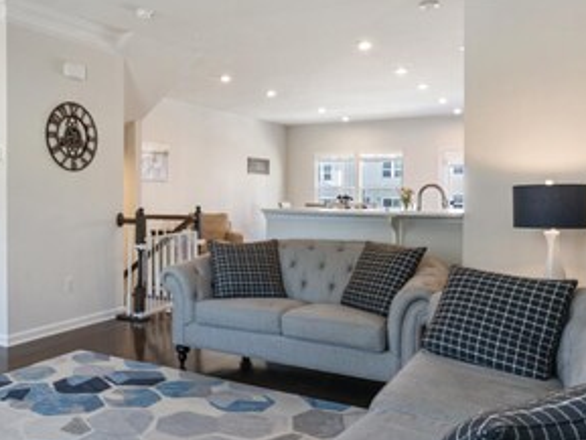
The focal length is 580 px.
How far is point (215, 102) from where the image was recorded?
9.99 meters

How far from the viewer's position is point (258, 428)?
3.14 meters

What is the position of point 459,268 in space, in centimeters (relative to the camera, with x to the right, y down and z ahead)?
(83, 25, 327)

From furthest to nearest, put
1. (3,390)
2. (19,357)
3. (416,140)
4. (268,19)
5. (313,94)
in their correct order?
(416,140)
(313,94)
(268,19)
(19,357)
(3,390)

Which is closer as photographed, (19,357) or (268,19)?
(19,357)

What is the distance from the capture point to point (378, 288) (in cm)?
395

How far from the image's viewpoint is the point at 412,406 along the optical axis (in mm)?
2311

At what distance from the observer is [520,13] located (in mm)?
4227

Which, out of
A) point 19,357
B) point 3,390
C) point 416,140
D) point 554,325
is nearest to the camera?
point 554,325

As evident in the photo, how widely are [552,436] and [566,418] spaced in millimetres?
76

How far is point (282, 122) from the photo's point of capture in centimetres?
1296

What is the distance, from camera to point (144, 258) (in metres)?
5.90

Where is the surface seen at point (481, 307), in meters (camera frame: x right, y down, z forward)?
(0.84, 0.40, 2.95)

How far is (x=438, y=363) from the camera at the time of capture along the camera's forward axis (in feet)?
9.28

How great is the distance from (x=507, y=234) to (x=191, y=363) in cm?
238

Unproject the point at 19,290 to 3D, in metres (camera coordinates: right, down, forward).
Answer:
(-2.28, 0.59, 4.53)

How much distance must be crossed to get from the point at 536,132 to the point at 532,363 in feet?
6.49

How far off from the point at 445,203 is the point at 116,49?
23.0 feet

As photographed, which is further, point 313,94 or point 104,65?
point 313,94

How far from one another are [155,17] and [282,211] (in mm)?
2383

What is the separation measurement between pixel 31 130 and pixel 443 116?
9.15m

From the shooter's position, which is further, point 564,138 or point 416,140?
point 416,140

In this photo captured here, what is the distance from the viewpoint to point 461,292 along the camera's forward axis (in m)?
3.06
